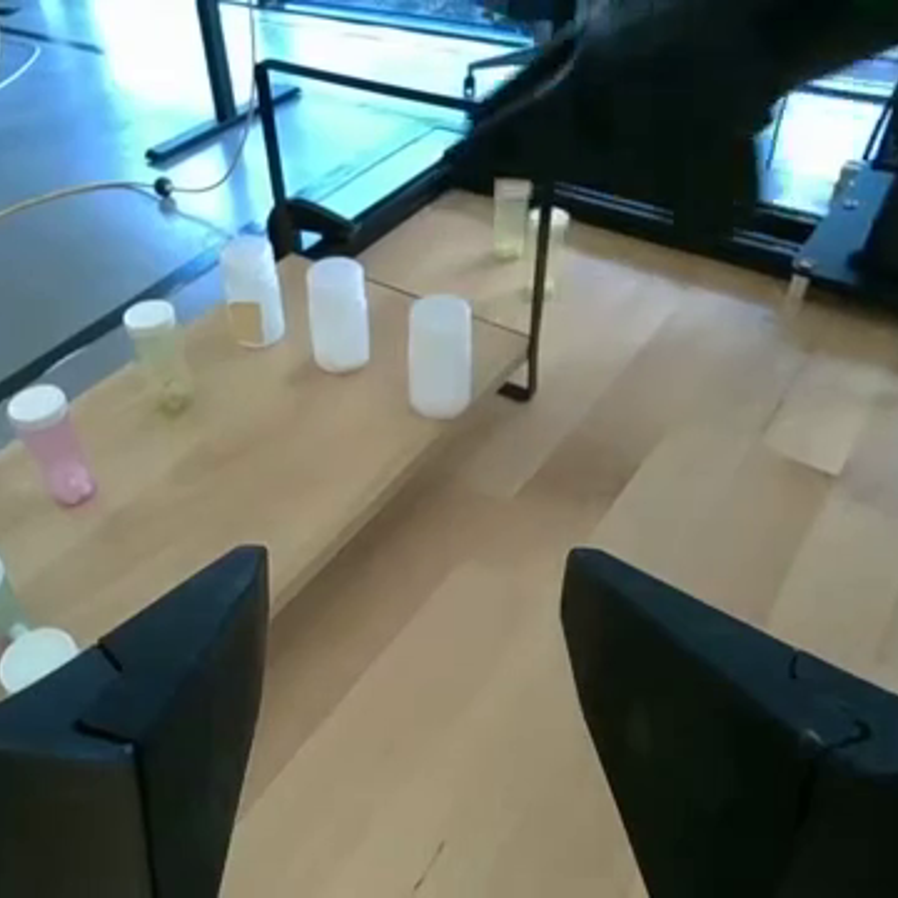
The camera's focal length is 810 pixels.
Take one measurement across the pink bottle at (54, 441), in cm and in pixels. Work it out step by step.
Actual size ≈ 6.5 cm
Edges: (27, 388), (83, 499)
Size in pixels = sqrt((83 - 27)^2 + (499 - 388)^2) = 124 px
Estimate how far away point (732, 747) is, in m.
0.067
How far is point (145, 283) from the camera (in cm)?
229.9
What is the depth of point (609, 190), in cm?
27.1
